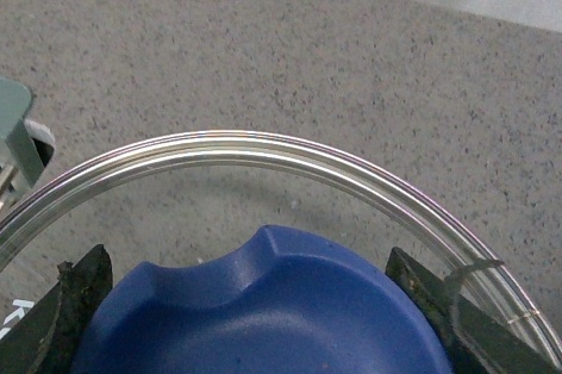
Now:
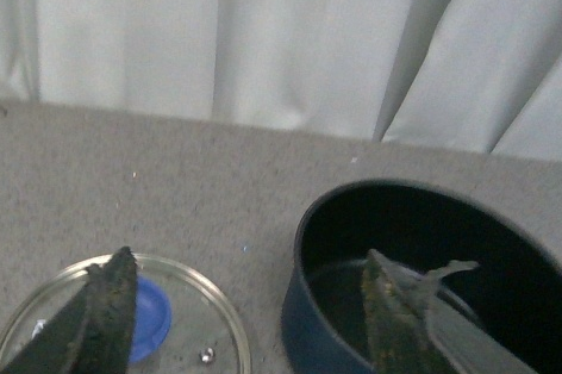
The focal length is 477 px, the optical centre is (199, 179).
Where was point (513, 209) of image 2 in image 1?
out of view
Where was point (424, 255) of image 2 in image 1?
out of view
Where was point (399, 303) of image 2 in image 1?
on the gripper
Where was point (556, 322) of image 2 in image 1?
out of view
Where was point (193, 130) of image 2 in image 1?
[394, 17]
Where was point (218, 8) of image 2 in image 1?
out of view
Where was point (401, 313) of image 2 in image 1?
on the gripper
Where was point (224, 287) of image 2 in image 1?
hidden
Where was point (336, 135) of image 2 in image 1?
out of view
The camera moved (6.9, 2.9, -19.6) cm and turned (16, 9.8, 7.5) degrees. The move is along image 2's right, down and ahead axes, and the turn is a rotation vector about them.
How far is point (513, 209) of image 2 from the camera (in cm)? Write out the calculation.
Match in image 1: out of view, so can't triangulate
Depth by eye ≈ 47.3 cm
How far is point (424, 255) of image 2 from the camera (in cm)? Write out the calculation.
Match in image 1: out of view, so can't triangulate
Depth by eye ≈ 37.4 cm
